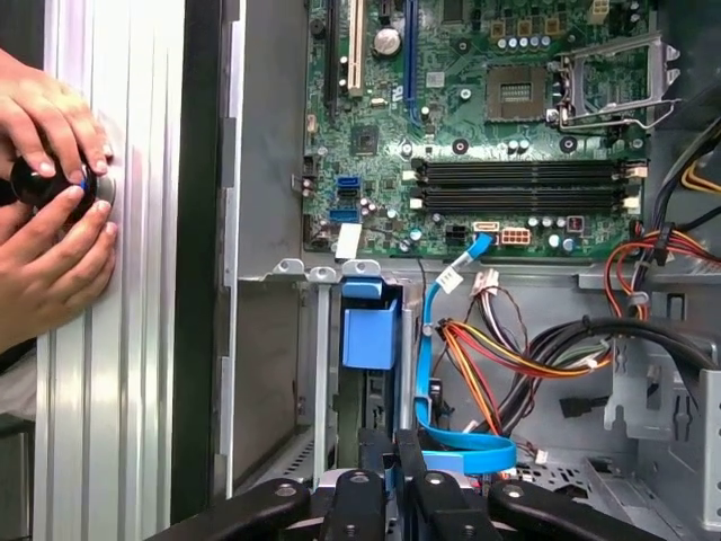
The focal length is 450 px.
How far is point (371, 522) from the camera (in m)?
0.09
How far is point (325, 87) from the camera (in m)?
0.34
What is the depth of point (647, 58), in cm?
30.1
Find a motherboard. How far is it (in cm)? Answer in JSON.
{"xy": [464, 118], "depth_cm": 32.7}
